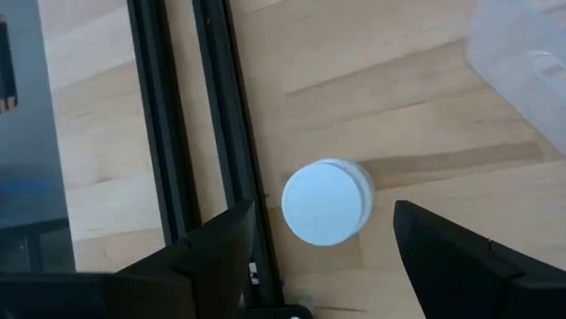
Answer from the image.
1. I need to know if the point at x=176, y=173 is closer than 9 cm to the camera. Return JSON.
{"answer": false}
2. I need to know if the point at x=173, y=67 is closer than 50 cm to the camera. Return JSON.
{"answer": true}
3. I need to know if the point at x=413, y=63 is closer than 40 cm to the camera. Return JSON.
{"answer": true}
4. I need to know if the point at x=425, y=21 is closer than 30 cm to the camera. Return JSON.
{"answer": true}
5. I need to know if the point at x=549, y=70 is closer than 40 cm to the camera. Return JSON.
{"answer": true}
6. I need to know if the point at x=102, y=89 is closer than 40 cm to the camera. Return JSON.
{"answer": true}
